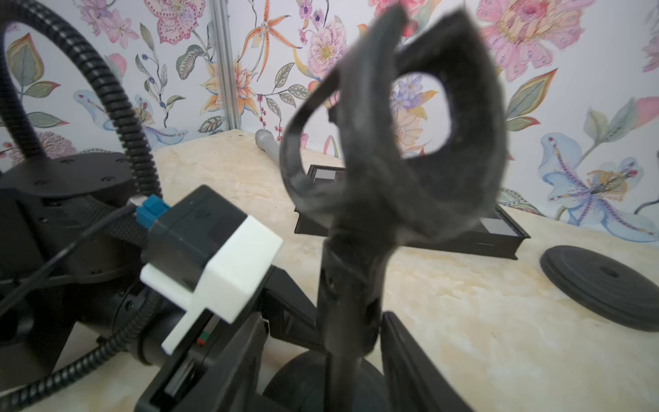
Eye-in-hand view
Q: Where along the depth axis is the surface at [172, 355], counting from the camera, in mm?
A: Roughly 125 millimeters from the viewpoint.
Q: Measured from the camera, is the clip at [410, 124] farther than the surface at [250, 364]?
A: yes
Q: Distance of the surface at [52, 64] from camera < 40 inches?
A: yes
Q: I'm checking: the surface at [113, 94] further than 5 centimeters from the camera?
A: yes
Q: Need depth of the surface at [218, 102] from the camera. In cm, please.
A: The depth is 71.7 centimeters.
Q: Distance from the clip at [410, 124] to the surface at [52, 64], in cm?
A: Around 71.3 centimeters.
